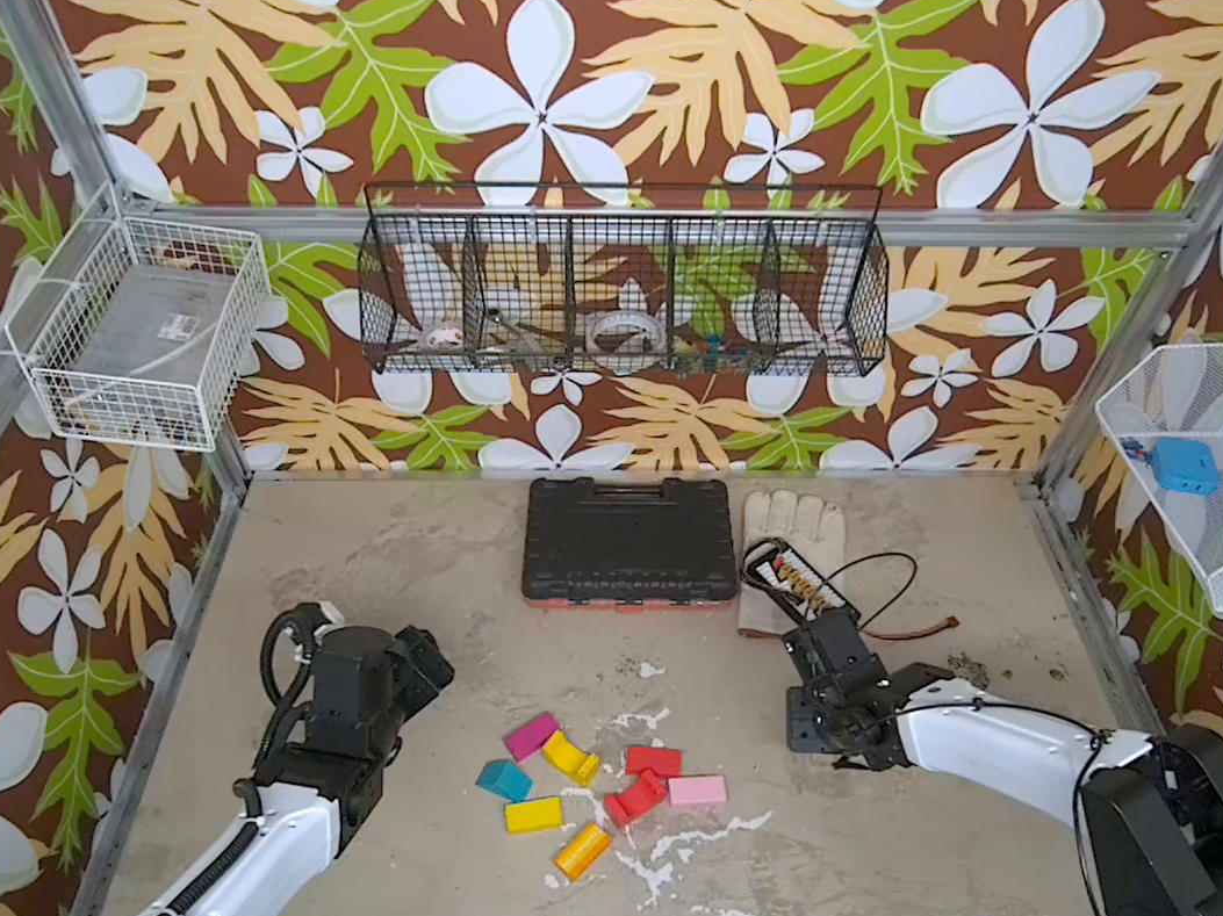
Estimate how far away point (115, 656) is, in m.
0.974
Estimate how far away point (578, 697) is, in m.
1.006
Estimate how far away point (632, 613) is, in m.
1.075
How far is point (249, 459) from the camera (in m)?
1.238
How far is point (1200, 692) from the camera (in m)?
0.962
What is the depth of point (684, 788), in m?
0.922
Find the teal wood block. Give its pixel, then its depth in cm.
(501, 777), 91.3 cm
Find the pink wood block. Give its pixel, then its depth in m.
(683, 791), 0.921 m
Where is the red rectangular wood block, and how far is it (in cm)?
(639, 758), 95.4 cm
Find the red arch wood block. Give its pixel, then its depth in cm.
(620, 809), 89.4 cm
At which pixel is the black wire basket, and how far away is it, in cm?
(512, 279), 101.1 cm
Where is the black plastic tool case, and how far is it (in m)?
(671, 542), 1.103 m
